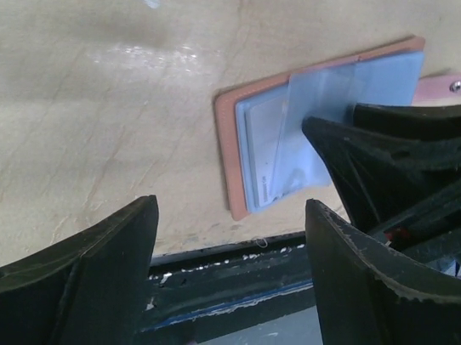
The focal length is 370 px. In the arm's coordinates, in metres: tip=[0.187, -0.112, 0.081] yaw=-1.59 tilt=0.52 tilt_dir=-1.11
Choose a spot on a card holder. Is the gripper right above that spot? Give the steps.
Card holder: at (225, 149)
Going straight down, the gripper lands at: (172, 117)
Offset right in the picture ≈ 0.031 m
Offset up in the picture ≈ -0.030 m
Picture right, in the arm's axes = (cos(yaw), sin(yaw)) = (cos(-1.59), sin(-1.59)) = (-0.019, -1.000)
Picture up, in the arm's axes = (-sin(yaw), cos(yaw)) = (1.000, -0.019)
Move = offset right * picture right + offset up * picture up = 0.031 * (-0.019, -1.000) + (-0.030) * (1.000, -0.019) = (-0.031, -0.030) m
New position = tip + move = (0.187, -0.112) + (-0.031, -0.030) = (0.156, -0.142) m
Length of the move = sqrt((-0.031)^2 + (-0.030)^2) = 0.043 m
Lined up (within 0.02 m)? 0.043 >= 0.02, so no
